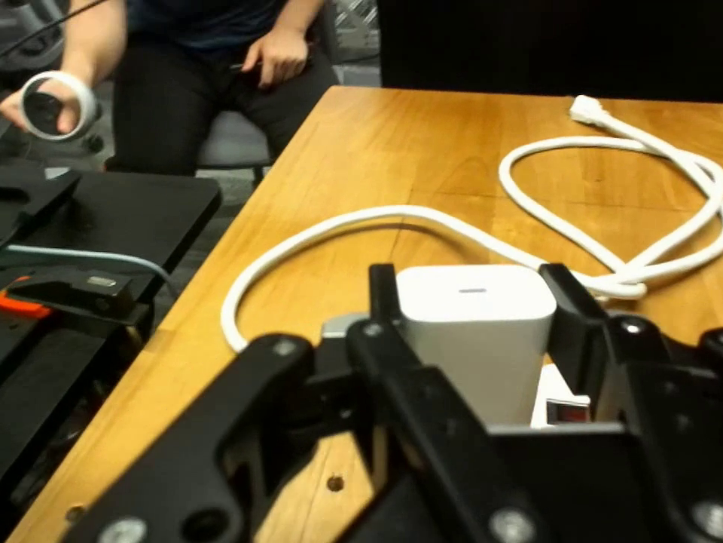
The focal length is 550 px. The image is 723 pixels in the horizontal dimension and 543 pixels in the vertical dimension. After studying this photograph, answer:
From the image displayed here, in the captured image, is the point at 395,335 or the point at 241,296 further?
the point at 241,296

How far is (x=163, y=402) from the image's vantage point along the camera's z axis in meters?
0.339

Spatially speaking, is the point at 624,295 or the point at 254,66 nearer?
the point at 624,295

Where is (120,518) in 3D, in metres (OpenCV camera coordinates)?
(-0.032, 0.033, 0.074)

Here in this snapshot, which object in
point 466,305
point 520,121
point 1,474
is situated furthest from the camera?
point 520,121

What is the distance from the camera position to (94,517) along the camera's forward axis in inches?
2.93

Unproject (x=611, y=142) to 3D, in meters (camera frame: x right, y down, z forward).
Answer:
(0.251, -0.129, 0.545)

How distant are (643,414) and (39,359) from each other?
0.377m

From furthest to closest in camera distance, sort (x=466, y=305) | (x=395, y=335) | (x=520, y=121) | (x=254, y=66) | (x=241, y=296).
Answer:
1. (x=254, y=66)
2. (x=520, y=121)
3. (x=241, y=296)
4. (x=466, y=305)
5. (x=395, y=335)

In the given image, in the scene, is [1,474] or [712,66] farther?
[712,66]

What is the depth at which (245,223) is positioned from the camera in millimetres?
479

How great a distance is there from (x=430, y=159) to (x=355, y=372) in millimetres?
459

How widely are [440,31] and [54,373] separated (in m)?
0.564

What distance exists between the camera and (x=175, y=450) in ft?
0.284

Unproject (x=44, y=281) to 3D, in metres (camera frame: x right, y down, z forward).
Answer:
(-0.207, 0.007, 0.371)

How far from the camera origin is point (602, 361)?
12.2 cm

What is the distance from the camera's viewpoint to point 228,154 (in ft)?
4.029

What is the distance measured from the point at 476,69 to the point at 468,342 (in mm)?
630

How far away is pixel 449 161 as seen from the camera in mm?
543

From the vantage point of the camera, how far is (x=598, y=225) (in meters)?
0.447

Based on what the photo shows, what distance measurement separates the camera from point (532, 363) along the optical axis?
0.482 feet

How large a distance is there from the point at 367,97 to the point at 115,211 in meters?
0.332
